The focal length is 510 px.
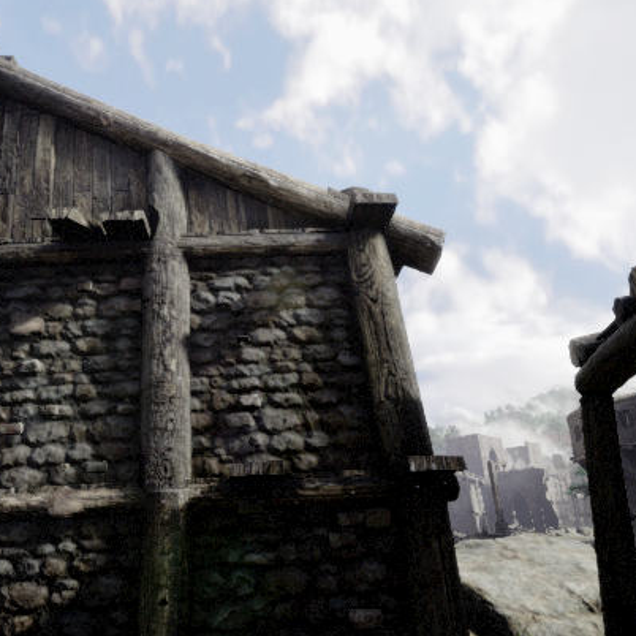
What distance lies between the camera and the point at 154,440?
15.7 ft

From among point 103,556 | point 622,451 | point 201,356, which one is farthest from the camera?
point 622,451

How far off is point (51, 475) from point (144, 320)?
187 centimetres

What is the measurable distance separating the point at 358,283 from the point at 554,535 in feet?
188

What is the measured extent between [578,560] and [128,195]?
535 inches

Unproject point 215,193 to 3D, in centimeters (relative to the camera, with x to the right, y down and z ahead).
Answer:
(-132, -155, 644)

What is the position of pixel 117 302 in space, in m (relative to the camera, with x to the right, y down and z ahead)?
(-2.31, -0.17, 5.64)

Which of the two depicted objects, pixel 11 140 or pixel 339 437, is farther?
pixel 11 140

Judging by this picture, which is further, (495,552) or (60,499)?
(495,552)

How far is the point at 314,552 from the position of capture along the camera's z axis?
4.63 meters

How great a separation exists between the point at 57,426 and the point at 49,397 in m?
0.34

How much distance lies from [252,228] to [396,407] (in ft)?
9.13

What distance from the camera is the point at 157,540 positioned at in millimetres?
4382

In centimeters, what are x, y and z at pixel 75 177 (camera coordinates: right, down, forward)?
(-312, -178, 634)

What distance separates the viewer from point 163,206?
6090mm

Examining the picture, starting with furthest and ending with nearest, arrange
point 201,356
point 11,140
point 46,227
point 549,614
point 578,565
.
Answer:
1. point 578,565
2. point 549,614
3. point 11,140
4. point 46,227
5. point 201,356

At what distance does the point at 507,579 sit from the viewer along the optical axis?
11838 millimetres

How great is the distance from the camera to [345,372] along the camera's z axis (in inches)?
217

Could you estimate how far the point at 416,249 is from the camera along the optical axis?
244 inches

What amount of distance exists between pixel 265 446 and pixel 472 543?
11.2 metres

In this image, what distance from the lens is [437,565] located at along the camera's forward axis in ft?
15.0

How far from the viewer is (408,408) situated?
16.9 feet

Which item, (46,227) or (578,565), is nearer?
(46,227)
